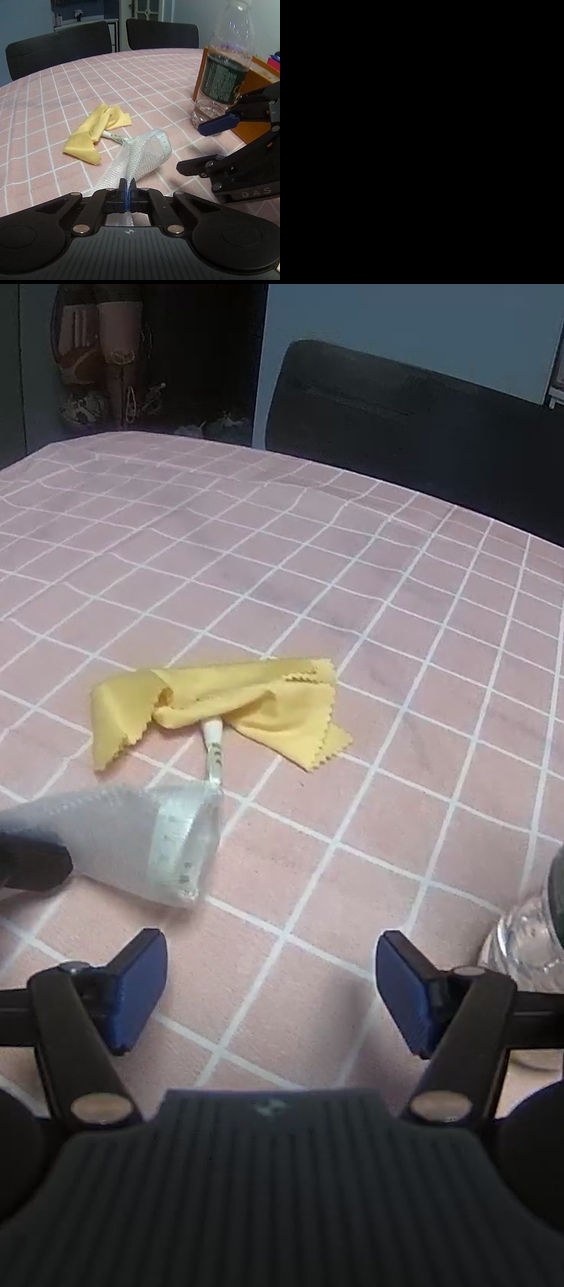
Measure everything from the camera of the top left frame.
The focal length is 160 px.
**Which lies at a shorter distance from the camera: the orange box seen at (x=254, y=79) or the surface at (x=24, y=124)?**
orange box seen at (x=254, y=79)

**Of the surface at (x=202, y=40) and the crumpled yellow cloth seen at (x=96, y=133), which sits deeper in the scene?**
surface at (x=202, y=40)

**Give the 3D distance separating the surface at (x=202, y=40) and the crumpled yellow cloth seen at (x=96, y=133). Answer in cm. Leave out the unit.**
102.4

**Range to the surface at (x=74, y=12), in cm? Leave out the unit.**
148.6

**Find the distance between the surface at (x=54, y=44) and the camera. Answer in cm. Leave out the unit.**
43.0

